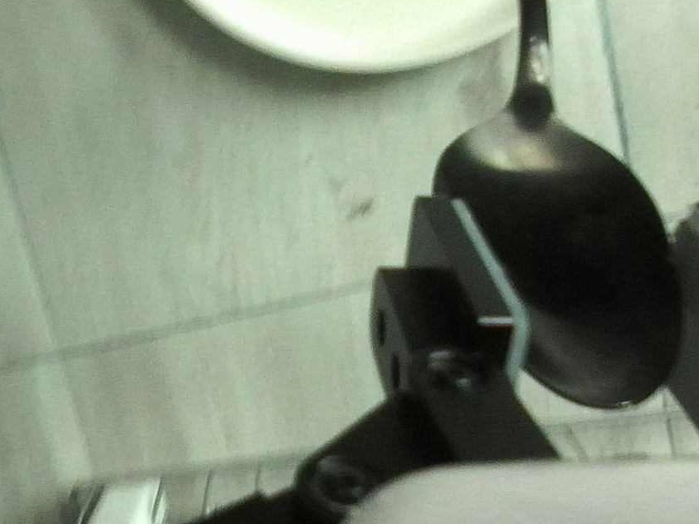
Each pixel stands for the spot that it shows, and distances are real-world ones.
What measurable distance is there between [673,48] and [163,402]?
12.25 inches

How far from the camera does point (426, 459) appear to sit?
0.105 m

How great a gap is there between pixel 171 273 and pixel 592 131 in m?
0.222

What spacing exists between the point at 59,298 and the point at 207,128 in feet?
0.400

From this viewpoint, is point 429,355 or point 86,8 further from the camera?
point 86,8

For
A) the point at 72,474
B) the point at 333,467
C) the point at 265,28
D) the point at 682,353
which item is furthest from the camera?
the point at 72,474

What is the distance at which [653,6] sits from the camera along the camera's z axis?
0.453 metres

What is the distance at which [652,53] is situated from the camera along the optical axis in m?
0.457

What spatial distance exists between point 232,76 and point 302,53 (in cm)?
4.2

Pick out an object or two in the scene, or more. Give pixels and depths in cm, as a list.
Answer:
- black spoon (587, 262): 17.1 cm

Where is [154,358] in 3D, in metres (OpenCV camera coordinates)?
(-0.106, 0.053, 0.476)

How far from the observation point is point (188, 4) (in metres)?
0.441

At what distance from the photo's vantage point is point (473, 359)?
0.120m

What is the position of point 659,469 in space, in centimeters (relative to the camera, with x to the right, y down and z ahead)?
(2.7, 1.9, 8.6)

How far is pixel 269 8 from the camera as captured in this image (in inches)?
17.22

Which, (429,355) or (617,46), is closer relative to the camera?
(429,355)

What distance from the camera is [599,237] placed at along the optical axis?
0.173m

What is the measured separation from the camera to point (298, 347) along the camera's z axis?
47.8 centimetres
